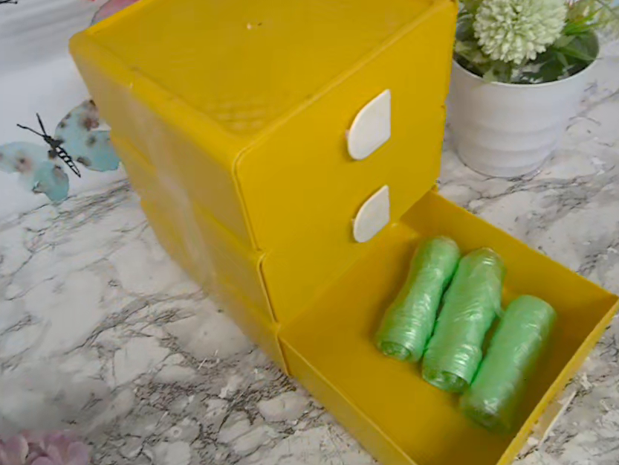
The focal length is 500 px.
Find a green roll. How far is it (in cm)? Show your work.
Location: (407, 325)
Opposite edges: (393, 358), (442, 236)
Size in pixels = √((442 − 393)² + (358 − 236)²) = 131 px
True size ≈ 10.6 cm
Distance = focal length × true size ÷ size in pixels = 500 × 10.6 ÷ 131 = 40.5 cm
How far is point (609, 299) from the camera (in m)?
0.353
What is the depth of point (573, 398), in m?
0.370
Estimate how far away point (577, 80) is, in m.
0.424
